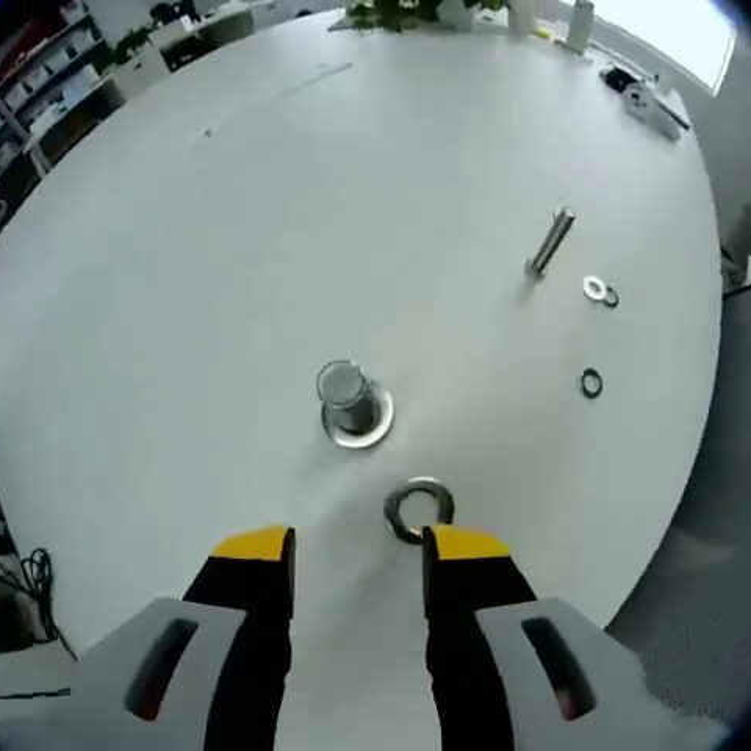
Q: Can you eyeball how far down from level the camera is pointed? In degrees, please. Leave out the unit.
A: 73
